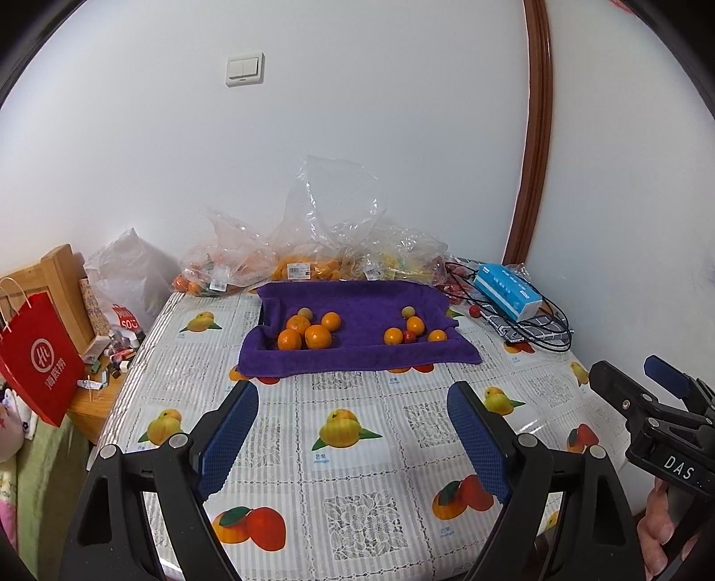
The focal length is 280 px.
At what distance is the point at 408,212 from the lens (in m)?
0.69

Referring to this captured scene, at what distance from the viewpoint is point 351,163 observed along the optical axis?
1.599 ft

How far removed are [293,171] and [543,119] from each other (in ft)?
2.38

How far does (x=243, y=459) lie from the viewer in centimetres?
27.3

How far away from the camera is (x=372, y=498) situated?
25.0cm

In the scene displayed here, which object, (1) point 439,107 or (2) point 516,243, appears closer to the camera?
(1) point 439,107

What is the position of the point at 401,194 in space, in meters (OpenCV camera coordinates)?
(0.126, -0.297, 0.655)

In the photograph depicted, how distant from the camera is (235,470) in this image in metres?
0.26

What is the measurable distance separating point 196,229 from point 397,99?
1.978ft

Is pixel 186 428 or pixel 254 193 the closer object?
pixel 186 428

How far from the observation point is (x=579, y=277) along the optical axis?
520 millimetres

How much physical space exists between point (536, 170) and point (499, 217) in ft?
0.65

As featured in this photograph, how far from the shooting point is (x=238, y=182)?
22.60 inches

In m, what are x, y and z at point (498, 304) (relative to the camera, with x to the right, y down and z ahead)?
(0.331, -0.014, 0.563)

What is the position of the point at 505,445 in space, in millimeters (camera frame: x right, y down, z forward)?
(47, 42, 68)

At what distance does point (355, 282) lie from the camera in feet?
1.88

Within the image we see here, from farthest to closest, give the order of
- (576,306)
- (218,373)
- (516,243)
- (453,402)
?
1. (516,243)
2. (576,306)
3. (218,373)
4. (453,402)

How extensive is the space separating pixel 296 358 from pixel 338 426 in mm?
117

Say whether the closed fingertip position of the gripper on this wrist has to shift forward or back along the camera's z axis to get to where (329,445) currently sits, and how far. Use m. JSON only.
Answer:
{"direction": "forward", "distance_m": 0.172}

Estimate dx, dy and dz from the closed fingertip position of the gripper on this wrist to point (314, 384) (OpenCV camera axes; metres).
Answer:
(-0.055, 0.073, 0.258)

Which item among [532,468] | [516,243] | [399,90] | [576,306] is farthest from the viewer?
[516,243]

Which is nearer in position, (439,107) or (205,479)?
(205,479)

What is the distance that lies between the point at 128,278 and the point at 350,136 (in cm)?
63.1

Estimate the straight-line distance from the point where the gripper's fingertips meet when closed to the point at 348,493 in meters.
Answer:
0.21

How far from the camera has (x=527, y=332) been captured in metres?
0.49

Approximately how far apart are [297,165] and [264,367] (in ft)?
1.54

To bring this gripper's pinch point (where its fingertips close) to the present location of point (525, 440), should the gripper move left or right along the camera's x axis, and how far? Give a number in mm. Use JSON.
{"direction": "right", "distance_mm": 56}
